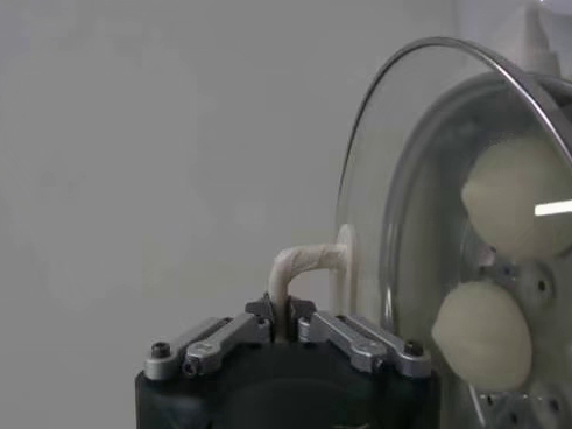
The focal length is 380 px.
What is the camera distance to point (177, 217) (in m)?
0.516

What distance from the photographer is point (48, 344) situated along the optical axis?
48.3cm

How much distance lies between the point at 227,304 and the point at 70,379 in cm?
23.0

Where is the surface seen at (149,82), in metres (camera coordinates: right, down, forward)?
(-0.190, -0.184, 0.519)

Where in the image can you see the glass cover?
[428,152]

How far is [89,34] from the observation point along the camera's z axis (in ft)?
1.678

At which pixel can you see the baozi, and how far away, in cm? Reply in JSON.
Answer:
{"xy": [481, 336], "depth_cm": 26.1}

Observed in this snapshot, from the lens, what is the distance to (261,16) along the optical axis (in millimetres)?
569

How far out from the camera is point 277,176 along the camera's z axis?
1.755 ft

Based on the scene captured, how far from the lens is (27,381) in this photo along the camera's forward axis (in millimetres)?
477

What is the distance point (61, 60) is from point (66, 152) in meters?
0.128

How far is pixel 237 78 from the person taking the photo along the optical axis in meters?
0.544

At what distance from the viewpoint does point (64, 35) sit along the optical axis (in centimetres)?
50.5

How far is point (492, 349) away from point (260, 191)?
0.344 metres

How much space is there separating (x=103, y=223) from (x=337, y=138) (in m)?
0.347

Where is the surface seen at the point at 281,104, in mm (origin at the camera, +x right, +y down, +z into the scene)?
(-8, -156, 548)
